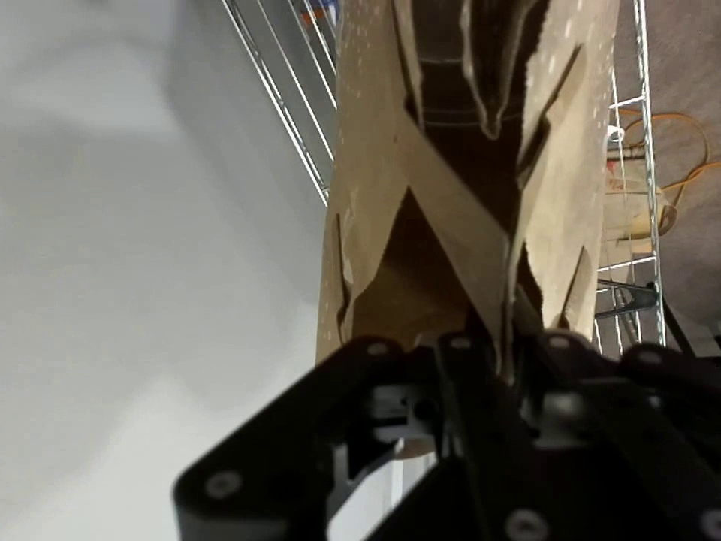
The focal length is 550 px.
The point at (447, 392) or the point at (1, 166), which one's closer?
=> The point at (447, 392).
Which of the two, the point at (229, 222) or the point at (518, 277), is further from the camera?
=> The point at (229, 222).
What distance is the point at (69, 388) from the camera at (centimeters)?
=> 44.9 centimeters.
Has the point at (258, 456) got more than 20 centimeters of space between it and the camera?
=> Nope.
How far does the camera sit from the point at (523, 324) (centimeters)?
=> 13.9 centimeters.
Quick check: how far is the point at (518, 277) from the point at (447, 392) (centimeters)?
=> 5.4 centimeters.
